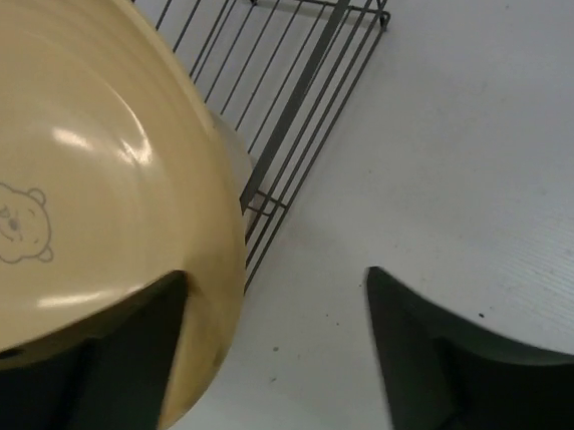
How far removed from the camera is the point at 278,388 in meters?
0.343

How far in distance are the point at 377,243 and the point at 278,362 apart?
0.452 feet

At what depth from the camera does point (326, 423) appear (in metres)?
0.314

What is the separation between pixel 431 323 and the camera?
8.9cm

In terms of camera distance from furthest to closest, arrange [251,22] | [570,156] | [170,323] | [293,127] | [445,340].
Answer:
[251,22] → [293,127] → [570,156] → [170,323] → [445,340]

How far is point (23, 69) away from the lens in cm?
14.1

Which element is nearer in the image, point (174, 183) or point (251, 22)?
point (174, 183)

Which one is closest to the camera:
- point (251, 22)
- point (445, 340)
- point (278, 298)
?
point (445, 340)

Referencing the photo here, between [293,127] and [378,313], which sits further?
[293,127]

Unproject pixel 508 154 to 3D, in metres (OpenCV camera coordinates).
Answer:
(0.160, -0.044, 0.285)

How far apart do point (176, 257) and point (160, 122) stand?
0.049 metres

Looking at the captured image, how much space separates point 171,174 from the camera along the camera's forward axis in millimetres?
140

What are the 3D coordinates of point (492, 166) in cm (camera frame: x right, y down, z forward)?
(15.0, -3.5, 28.8)

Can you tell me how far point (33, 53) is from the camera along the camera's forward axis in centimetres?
13.9

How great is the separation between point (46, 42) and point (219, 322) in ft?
0.370

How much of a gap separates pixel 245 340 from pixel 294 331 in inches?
2.15

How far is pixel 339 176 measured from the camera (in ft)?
1.157

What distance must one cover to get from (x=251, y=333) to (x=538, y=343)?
0.231m

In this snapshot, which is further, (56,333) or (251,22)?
(251,22)

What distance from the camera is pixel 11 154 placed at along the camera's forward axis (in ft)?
0.494

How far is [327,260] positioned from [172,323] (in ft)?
0.742

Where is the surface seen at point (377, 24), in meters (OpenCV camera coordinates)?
(0.082, -0.173, 0.362)

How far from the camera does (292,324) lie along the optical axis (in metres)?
0.349
